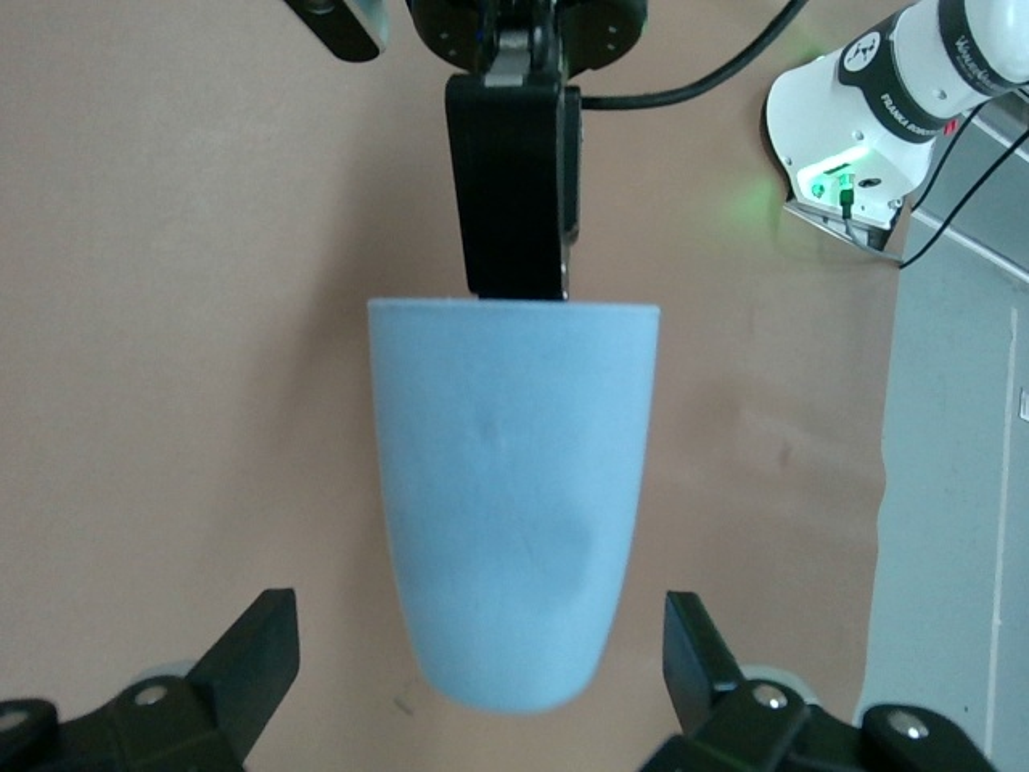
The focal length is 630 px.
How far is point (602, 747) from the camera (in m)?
0.543
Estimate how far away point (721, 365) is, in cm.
63.8
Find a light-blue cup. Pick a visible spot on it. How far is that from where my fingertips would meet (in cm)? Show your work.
Where the fingertips would meet: pixel (480, 628), depth ≈ 16.4 cm
Light-blue cup: pixel (512, 402), depth ≈ 18.9 cm
Forward = object depth - fingertip depth = 18.9 - 16.4 = 2.5 cm
Right of the fingertips ≈ 0.8 cm
Down from the fingertips ≈ -5.9 cm
Distance = √(forward² + right² + down²) = √(2.5² + 0.8² + (-5.9)²) = 6.5 cm
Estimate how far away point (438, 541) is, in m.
0.211
